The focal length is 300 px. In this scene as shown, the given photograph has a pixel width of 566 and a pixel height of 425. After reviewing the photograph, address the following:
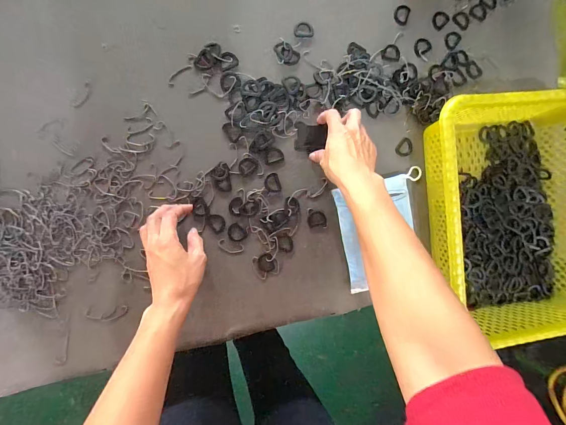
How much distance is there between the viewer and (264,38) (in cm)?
44.0

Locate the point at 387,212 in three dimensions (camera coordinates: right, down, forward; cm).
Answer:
(10.6, 0.0, 30.8)

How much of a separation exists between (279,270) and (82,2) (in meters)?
0.452

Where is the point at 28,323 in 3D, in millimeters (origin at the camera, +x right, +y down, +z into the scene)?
(-341, 149, 405)

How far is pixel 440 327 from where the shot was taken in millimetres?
244

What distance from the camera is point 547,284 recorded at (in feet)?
1.685

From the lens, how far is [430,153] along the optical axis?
47.5cm

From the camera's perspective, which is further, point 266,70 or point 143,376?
point 266,70

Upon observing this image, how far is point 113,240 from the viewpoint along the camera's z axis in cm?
42.0

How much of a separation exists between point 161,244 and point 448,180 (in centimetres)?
37.8

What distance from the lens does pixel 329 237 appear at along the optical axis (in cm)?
46.9

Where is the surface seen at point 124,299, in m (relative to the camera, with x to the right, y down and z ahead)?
(-0.222, 0.122, 0.423)

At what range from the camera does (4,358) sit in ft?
1.318

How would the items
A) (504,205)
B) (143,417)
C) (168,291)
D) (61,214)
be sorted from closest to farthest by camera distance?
(143,417), (168,291), (61,214), (504,205)

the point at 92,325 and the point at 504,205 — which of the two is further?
the point at 504,205

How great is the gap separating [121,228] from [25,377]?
9.34 inches

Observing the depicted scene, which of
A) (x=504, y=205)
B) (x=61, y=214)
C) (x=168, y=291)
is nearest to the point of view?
(x=168, y=291)

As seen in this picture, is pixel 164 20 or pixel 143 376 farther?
pixel 164 20

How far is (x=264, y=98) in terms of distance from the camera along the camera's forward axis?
1.458 feet

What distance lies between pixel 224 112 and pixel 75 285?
1.048 ft

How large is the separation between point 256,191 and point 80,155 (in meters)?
0.245

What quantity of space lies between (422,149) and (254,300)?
357 mm

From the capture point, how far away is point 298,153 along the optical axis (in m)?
0.455
